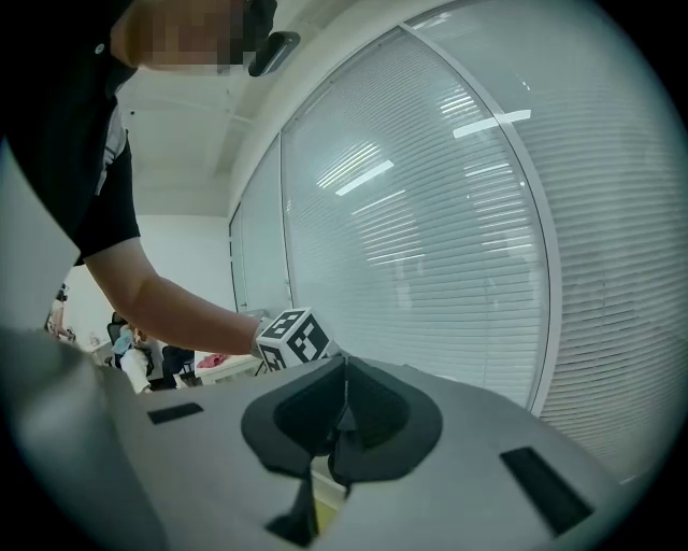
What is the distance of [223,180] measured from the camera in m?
2.279

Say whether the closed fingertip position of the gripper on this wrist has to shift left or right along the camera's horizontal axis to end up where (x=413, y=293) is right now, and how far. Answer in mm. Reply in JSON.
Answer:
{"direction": "right", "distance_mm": 213}

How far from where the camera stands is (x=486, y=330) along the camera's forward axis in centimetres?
33.1

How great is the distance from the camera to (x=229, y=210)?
7.257 ft

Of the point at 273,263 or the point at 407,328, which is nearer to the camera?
the point at 407,328

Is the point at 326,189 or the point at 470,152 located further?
the point at 326,189

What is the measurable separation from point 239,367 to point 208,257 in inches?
85.94

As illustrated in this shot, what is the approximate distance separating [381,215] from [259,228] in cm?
113.1

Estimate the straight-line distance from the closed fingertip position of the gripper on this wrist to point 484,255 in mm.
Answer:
430

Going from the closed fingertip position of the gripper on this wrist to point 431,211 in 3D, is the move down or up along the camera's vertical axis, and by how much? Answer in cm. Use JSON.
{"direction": "up", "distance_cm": 23.4}

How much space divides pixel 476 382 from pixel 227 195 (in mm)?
3636

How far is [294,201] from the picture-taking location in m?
0.884

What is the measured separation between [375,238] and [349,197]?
21.0 centimetres

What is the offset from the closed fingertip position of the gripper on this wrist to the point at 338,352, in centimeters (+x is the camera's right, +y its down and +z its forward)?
(-0.4, 5.5, 10.8)

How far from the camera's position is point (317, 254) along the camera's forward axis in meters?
0.770

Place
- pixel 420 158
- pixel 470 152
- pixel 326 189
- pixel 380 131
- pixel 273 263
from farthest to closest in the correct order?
pixel 273 263 > pixel 326 189 > pixel 380 131 > pixel 420 158 > pixel 470 152

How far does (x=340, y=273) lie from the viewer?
0.680 metres

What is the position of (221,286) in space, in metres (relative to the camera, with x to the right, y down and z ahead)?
(-1.984, 0.185, 2.233)

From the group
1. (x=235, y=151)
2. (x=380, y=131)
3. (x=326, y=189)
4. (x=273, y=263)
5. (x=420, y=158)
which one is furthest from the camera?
(x=235, y=151)

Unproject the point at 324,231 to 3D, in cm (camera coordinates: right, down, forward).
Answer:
(-10.0, -19.9, 72.8)

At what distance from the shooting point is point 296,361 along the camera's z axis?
6.30 inches

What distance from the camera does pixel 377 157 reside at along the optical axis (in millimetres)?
506

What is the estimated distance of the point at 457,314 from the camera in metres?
0.386

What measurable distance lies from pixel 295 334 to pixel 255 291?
1.493 meters

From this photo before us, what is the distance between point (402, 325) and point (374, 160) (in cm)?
58.8

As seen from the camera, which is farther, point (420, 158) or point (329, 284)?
point (329, 284)

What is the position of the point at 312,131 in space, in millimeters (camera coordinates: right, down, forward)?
(-193, -826, 746)
